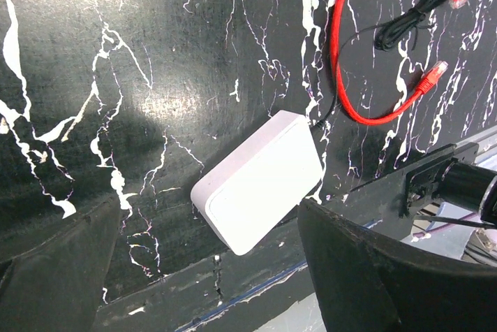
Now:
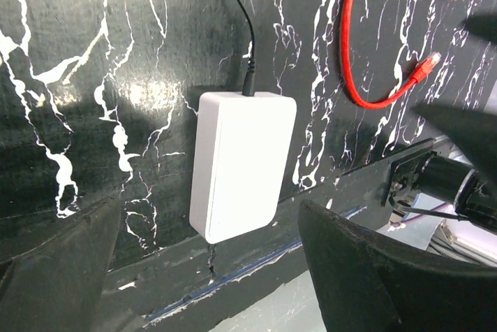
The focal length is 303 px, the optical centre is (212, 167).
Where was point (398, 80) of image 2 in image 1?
[403, 92]
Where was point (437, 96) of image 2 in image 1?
[451, 102]
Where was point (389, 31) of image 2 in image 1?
[386, 48]
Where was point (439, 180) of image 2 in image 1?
[462, 188]
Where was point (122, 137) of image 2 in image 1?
[119, 180]
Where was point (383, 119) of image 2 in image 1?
[390, 132]
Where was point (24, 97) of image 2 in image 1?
[29, 156]
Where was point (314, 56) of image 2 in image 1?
[305, 84]
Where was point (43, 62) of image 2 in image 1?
[43, 125]
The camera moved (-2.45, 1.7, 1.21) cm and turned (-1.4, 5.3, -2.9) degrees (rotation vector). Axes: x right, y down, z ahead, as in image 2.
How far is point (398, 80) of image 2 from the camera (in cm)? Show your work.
Same point in image 1: (403, 92)
Lens distortion: small
With the camera's turn undone = (403, 92) rotated by (1.4, -5.3, 2.9) degrees = (370, 97)
Disparity in x = 370 - 398 = -28 px
Pixels from centre = 370 - 212 = 158 px
Depth = (focal length * move right - pixels from centre * move ahead) / disparity = (303 * (-2.45) - 158 * 1.21) / (-28) = (-742.35 - 191.18) / (-28) = -933.53 / (-28) = 33.3 cm
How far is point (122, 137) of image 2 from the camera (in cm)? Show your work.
Same point in image 1: (119, 180)
Lens distortion: small
With the camera's turn undone = (119, 180) rotated by (1.4, -5.3, 2.9) degrees = (87, 167)
Disparity in x = 87 - 122 = -35 px
Pixels from centre = 87 - 212 = -125 px
Depth = (focal length * move right - pixels from centre * move ahead) / disparity = (303 * (-2.45) - (-125) * 1.21) / (-35) = (-742.35 - (-151.25)) / (-35) = -591.1 / (-35) = 16.9 cm
